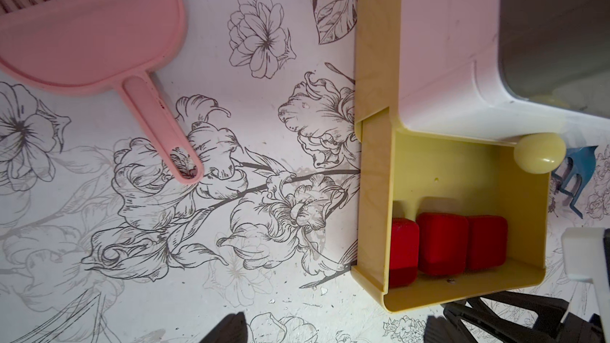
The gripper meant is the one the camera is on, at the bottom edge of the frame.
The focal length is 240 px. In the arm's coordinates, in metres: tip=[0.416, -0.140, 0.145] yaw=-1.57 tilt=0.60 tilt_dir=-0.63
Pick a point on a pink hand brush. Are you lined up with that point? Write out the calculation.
Pink hand brush: pixel (91, 32)
Going straight down, the gripper lands at: (283, 252)
Gap right in the image ~ -0.128 m
Gap up in the image ~ 0.152 m
Image right, in the arm's axes = (cos(yaw), sin(yaw)) = (cos(-1.57), sin(-1.57)) = (0.001, -1.000)
Image up, in the arm's axes = (-sin(yaw), cos(yaw)) = (1.000, 0.001)
Move = gap right * image right + gap up * image up = -0.128 * (0.001, -1.000) + 0.152 * (1.000, 0.001) = (0.152, 0.128) m
New position = tip + move = (0.416, -0.140) + (0.152, 0.128) = (0.568, -0.012) m
Length of the move = sqrt(0.152**2 + 0.128**2) = 0.199 m
Lined up (within 0.02 m)? 0.199 >= 0.02, so no
